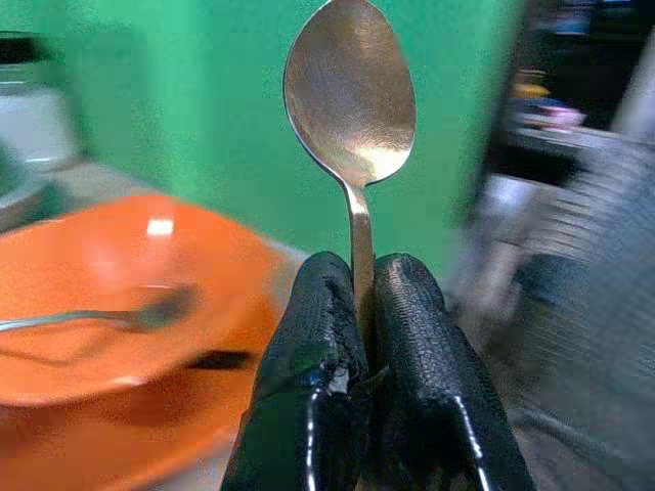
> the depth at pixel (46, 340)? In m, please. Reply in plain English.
The z-distance from the camera to pixel (46, 340) is 0.243m.
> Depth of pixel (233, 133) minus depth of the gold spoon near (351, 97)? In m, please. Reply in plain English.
Seen from the camera, pixel (233, 133) lies further off than the gold spoon near (351, 97) by about 0.230m.
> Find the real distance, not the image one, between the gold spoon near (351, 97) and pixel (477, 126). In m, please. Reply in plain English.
The direct distance between the gold spoon near (351, 97) and pixel (477, 126) works out to 0.141m.
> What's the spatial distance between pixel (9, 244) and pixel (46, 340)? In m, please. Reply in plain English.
The distance separating pixel (9, 244) and pixel (46, 340) is roughly 0.070m.
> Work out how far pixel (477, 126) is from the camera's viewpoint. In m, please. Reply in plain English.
Judging by eye, pixel (477, 126) is 0.238m from the camera.
